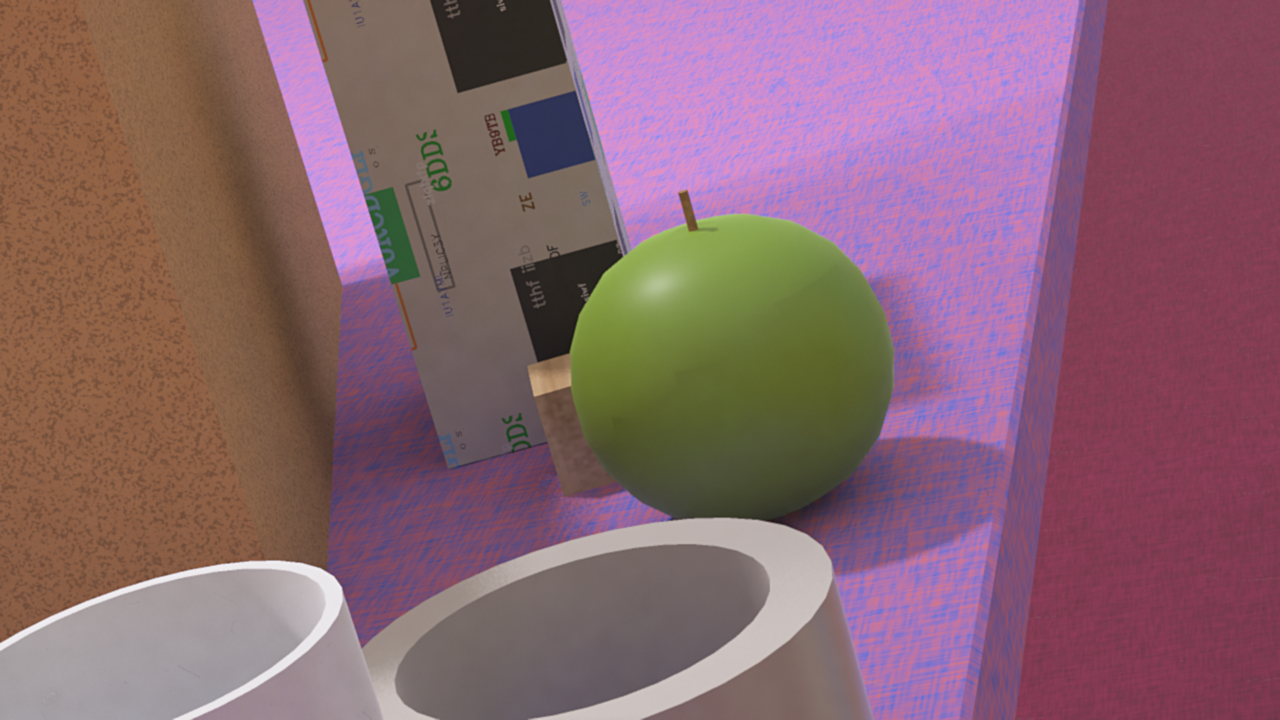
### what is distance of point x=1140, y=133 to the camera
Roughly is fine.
414 cm

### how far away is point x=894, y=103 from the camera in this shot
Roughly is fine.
111 cm

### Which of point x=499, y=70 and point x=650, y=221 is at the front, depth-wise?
point x=499, y=70

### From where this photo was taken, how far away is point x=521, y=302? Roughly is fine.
83 cm

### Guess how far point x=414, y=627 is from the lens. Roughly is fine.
60 cm

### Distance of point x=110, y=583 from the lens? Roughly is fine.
68 cm

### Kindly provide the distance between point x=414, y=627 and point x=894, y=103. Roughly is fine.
55 cm

